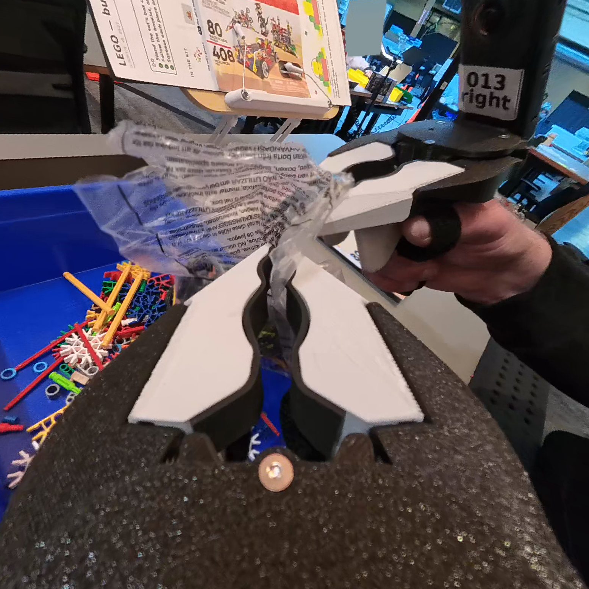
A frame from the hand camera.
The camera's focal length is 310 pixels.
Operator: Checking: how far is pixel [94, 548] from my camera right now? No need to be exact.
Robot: Pixel [94, 548] sits about 4 centimeters away.
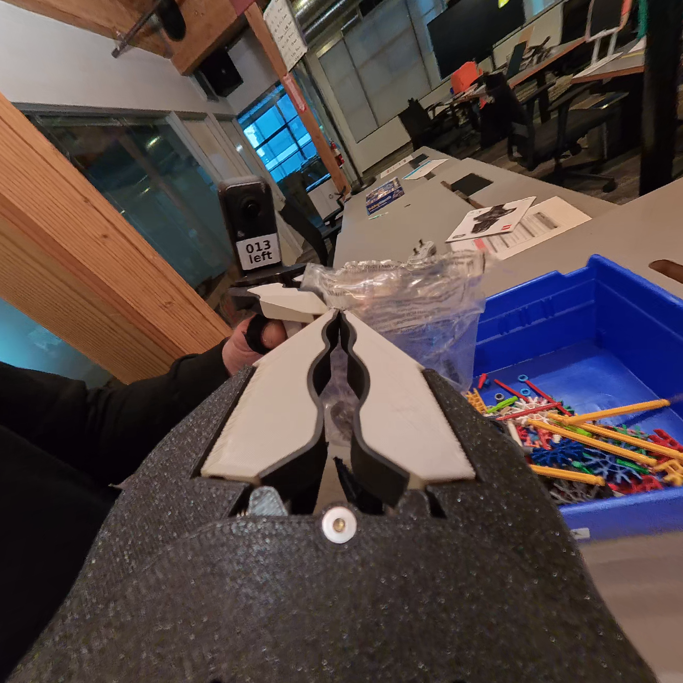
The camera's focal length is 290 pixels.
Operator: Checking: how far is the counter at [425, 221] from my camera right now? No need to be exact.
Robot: The counter at [425, 221] sits about 112 centimeters away.
